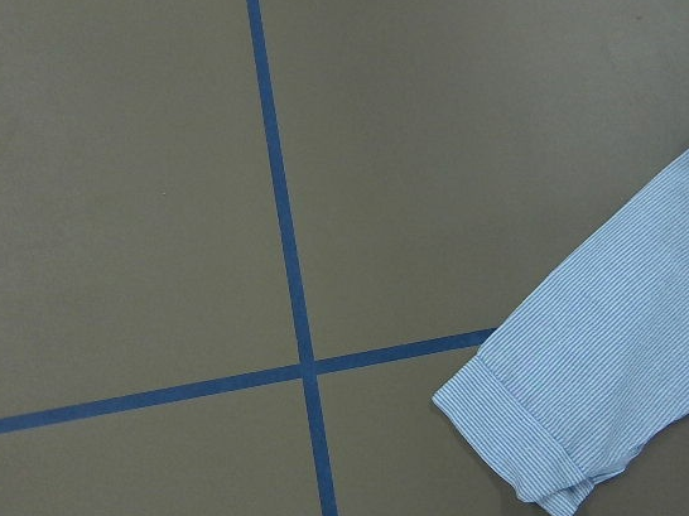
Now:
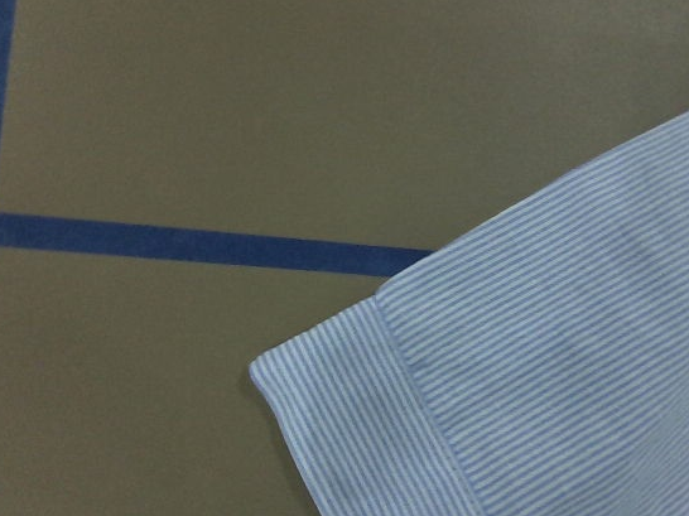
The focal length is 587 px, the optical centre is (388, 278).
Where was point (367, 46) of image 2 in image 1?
[441, 246]
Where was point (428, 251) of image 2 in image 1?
[494, 328]
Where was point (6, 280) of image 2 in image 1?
[328, 386]
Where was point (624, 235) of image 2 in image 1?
[582, 295]
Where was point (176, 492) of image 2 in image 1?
[417, 458]
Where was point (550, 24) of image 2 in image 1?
[520, 209]
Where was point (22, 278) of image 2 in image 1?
[333, 384]
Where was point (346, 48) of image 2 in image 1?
[433, 250]
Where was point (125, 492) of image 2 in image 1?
[397, 462]
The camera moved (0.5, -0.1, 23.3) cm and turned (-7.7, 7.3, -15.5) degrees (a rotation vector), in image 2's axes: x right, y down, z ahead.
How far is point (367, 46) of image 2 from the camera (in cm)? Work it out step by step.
Match in image 1: (441, 246)
Lens distortion: small
With the camera's turn undone = (441, 246) rotated by (7.7, -7.3, 15.5) degrees = (385, 172)
Parallax in y = 172 - 46 = 126 px
Pixels from centre = 172 - 278 = -106 px
Depth = (focal length * move down - pixels from centre * move ahead) / parallax = (587 * (-0.1) - (-106) * 23.3) / 126 = (-58.7 - (-2469.8)) / 126 = 2411.1 / 126 = 19.1 cm
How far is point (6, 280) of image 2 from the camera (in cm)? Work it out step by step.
Match in image 1: (328, 386)
Lens distortion: small
With the camera's turn undone = (328, 386) rotated by (7.7, -7.3, 15.5) degrees = (237, 278)
Parallax in x = 237 - 6 = 231 px
Pixels from centre = 237 - 388 = -151 px
Depth = (focal length * move right - pixels from centre * move ahead) / parallax = (587 * 0.5 - (-151) * 23.3) / 231 = (293.5 - (-3518.3)) / 231 = 3811.8 / 231 = 16.5 cm
